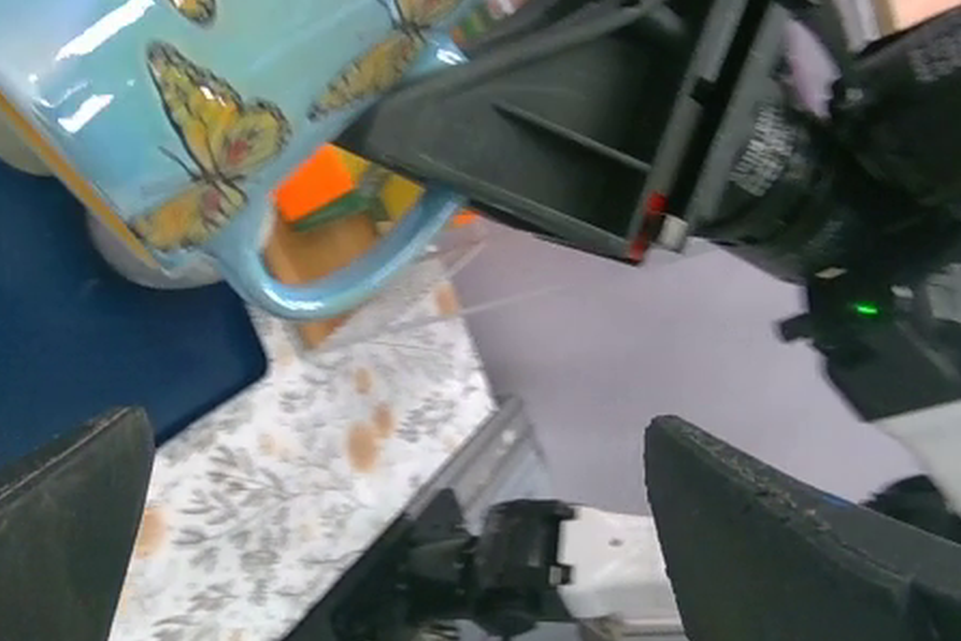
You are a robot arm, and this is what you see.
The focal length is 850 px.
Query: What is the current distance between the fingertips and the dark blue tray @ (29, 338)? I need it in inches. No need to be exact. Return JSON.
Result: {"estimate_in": 14}
